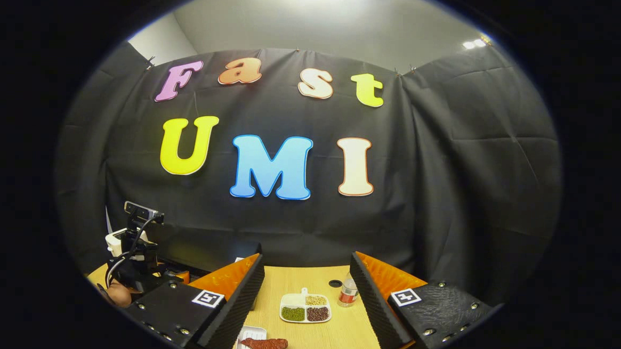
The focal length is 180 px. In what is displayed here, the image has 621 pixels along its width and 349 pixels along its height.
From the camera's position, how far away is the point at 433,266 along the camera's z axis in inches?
22.09

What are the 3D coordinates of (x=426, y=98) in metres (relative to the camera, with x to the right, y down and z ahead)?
(0.647, -0.496, 0.701)

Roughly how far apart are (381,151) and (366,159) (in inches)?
3.95

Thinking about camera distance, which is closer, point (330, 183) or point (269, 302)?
point (269, 302)

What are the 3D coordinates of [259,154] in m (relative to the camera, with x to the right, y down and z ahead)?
(-0.206, -0.095, 0.673)

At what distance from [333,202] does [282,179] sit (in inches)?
9.48

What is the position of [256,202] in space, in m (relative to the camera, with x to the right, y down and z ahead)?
(-0.220, 0.128, 0.657)

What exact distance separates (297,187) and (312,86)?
0.555 m

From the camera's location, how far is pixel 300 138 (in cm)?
70.6

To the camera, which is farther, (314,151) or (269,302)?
(314,151)

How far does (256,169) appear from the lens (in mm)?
667

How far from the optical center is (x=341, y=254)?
68.6cm

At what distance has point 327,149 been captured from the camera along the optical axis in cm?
72.2

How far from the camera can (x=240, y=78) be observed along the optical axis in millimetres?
659

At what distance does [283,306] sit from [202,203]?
55.2 cm

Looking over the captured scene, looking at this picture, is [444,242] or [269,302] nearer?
[269,302]

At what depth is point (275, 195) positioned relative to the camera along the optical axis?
672 mm

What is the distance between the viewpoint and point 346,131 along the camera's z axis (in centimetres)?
74.5

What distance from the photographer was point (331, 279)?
1.750 feet

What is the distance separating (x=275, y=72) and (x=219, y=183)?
659 mm

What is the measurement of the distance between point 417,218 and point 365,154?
17.73 inches
